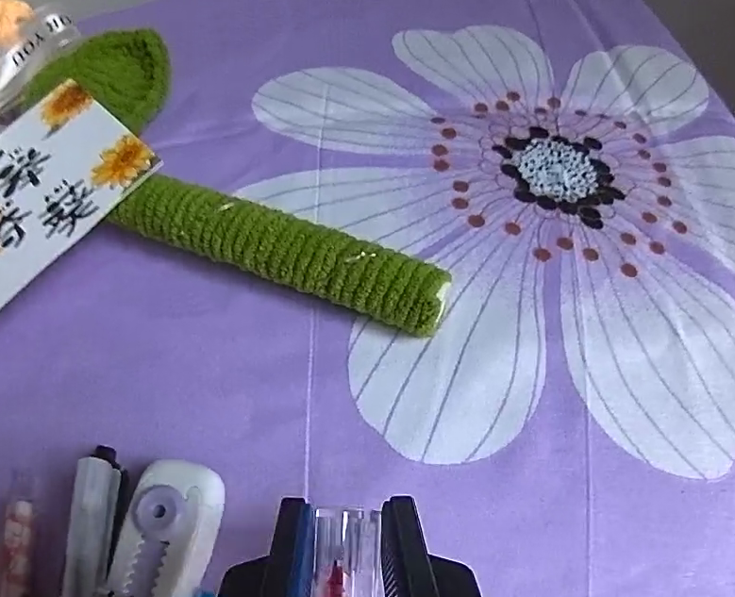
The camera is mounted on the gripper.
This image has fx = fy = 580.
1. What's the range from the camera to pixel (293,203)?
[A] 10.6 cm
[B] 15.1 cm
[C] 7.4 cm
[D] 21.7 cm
[D]
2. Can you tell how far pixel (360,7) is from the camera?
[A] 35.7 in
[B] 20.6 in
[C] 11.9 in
[C]
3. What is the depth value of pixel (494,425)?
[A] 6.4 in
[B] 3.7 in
[A]
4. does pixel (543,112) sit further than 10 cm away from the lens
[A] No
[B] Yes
[B]
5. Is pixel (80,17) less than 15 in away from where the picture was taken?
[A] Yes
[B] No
[B]
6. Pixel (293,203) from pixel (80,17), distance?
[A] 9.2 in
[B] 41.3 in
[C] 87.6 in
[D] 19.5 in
[D]
